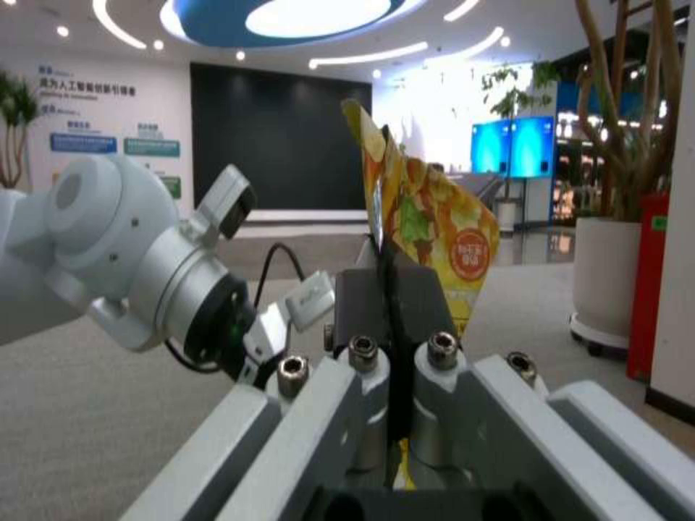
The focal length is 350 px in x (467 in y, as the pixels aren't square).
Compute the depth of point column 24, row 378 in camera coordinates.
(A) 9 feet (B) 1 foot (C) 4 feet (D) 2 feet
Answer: C
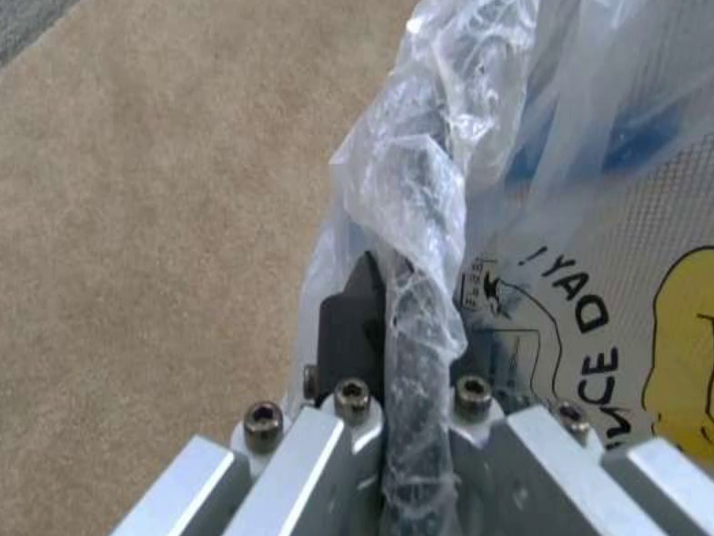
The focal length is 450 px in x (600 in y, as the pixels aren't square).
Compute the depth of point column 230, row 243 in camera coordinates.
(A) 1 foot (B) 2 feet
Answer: B
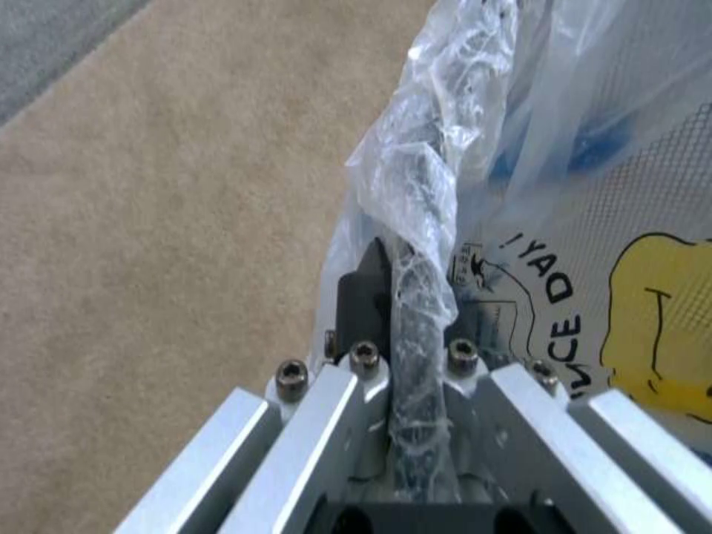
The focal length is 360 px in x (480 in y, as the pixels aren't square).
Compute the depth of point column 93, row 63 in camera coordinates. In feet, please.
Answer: 2 feet.
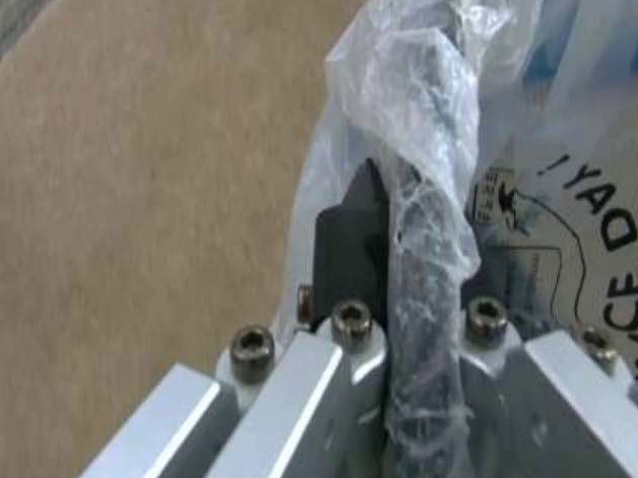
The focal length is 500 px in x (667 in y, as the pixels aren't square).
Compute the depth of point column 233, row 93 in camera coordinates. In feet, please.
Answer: 2 feet.
